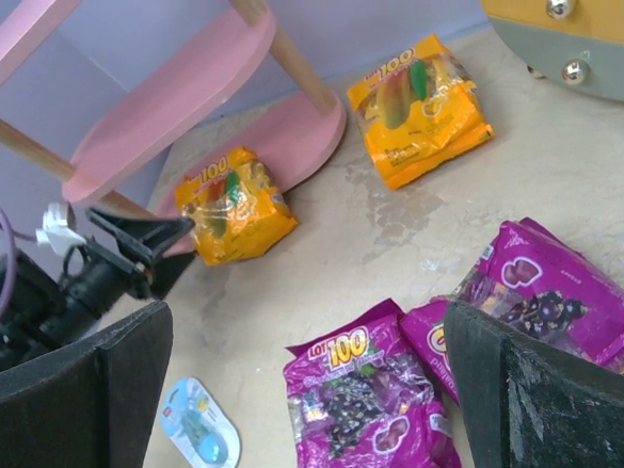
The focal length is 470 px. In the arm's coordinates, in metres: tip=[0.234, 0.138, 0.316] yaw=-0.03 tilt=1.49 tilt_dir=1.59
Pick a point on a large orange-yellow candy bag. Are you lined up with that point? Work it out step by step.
Large orange-yellow candy bag: pixel (421, 123)
Spot straight below the gripper: (531, 458)
Error right in the picture: about -0.018 m
Error up in the picture: about 0.345 m
Picture right, in the arm's axes = (cos(yaw), sin(yaw)) = (cos(-0.03), sin(-0.03)) = (1.000, -0.030)
Picture up, in the arm's axes = (-sin(yaw), cos(yaw)) = (0.030, 1.000)
Move = error right * picture right + error up * picture up = -0.018 * (1.000, -0.030) + 0.345 * (0.030, 1.000) = (-0.008, 0.346) m
New position = tip + move = (0.234, 0.138) + (-0.008, 0.346) = (0.226, 0.484) m
Length of the move = sqrt((-0.008)^2 + 0.346^2) = 0.346 m
Lined up (within 0.02 m)? 0.346 >= 0.02, so no
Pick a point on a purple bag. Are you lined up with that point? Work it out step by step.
Purple bag: pixel (378, 457)
Spot straight below the gripper: (531, 458)
Error right in the picture: about -0.111 m
Error up in the picture: about 0.005 m
Picture right, in the arm's axes = (cos(yaw), sin(yaw)) = (cos(-0.03), sin(-0.03)) = (1.000, -0.030)
Picture up, in the arm's axes = (-sin(yaw), cos(yaw)) = (0.030, 1.000)
Move = error right * picture right + error up * picture up = -0.111 * (1.000, -0.030) + 0.005 * (0.030, 1.000) = (-0.111, 0.008) m
New position = tip + move = (0.234, 0.138) + (-0.111, 0.008) = (0.123, 0.146) m
Length of the move = sqrt((-0.111)^2 + 0.008^2) = 0.111 m
Lined up (within 0.02 m)? 0.111 >= 0.02, so no
